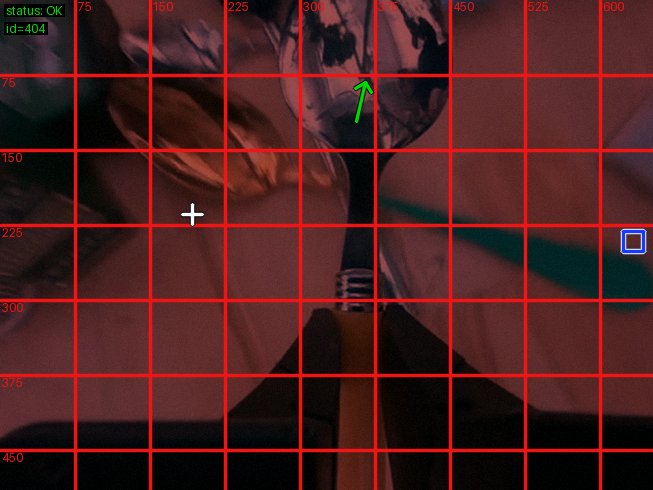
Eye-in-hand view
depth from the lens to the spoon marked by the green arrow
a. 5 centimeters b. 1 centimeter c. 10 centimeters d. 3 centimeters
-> c. 10 centimeters
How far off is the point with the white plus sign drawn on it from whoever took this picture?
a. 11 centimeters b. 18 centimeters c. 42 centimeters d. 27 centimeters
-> b. 18 centimeters
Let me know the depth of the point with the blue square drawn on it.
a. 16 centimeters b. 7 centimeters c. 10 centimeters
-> a. 16 centimeters
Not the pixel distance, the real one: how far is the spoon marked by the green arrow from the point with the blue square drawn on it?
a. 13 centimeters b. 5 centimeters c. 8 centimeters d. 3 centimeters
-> a. 13 centimeters
